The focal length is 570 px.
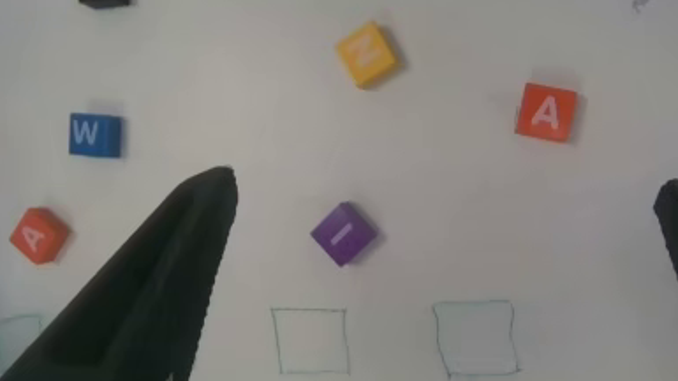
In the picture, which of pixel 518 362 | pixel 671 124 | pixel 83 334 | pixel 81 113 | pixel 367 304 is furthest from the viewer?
pixel 81 113

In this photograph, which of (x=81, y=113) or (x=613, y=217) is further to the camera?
(x=81, y=113)

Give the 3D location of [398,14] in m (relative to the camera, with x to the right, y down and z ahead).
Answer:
(0.039, -0.110, 0.364)

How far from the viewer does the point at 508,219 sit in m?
0.346

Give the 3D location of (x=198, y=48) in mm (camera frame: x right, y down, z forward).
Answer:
(-94, -96, 406)

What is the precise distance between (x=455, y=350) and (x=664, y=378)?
12.8cm

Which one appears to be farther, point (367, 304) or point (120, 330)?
point (367, 304)

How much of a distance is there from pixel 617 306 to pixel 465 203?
0.364 ft

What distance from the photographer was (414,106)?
14.27 inches

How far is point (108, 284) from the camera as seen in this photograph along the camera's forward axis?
0.097 meters

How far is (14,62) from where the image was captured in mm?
451

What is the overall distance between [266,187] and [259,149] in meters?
0.026

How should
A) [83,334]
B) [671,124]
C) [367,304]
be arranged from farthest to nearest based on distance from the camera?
[367,304]
[671,124]
[83,334]

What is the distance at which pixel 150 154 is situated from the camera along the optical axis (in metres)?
0.419

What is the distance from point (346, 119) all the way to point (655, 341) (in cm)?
23.6

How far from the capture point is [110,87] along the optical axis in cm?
42.7

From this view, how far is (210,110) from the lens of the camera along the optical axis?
0.405 metres

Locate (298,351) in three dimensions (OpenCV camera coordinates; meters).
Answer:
(-0.026, 0.110, 0.389)

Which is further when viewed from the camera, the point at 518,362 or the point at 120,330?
the point at 518,362

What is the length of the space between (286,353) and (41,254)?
0.191 metres

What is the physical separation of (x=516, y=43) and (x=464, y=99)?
1.82 inches

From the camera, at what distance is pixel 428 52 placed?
359mm

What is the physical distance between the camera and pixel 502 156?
347 millimetres
